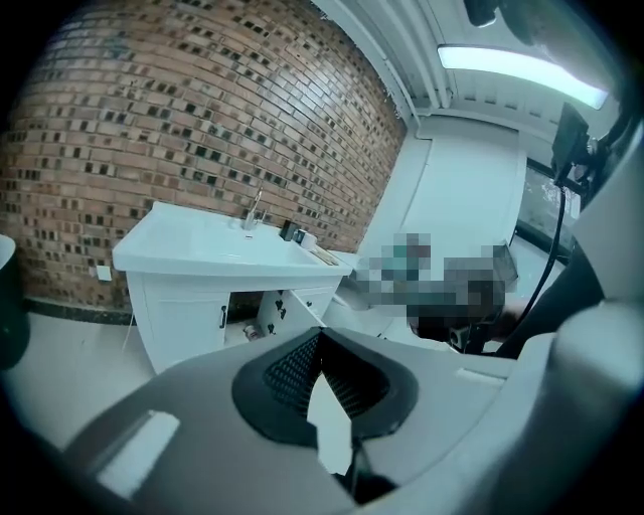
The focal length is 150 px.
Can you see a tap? Yes.
